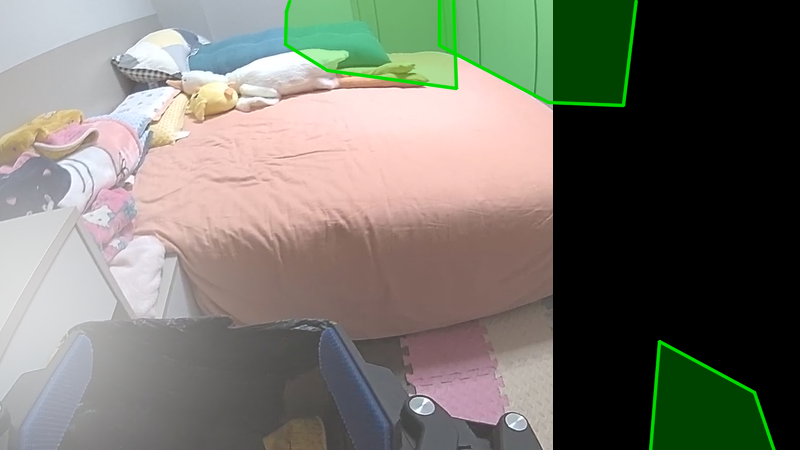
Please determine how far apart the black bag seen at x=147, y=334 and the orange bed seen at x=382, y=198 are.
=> approximately 65.8 cm
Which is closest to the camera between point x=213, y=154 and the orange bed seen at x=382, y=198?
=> the orange bed seen at x=382, y=198
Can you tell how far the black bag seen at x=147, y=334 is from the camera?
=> approximately 35.5 cm
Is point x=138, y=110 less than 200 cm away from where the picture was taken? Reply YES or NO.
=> YES
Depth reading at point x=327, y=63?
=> approximately 146.1 cm
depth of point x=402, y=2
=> approximately 247.2 cm
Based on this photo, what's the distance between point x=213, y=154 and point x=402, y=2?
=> approximately 246.8 cm
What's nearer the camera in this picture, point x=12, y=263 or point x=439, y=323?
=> point x=12, y=263
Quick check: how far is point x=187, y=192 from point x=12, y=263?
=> approximately 63.1 cm
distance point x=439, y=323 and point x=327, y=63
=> approximately 112.3 cm
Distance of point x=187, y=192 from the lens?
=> approximately 95.7 cm
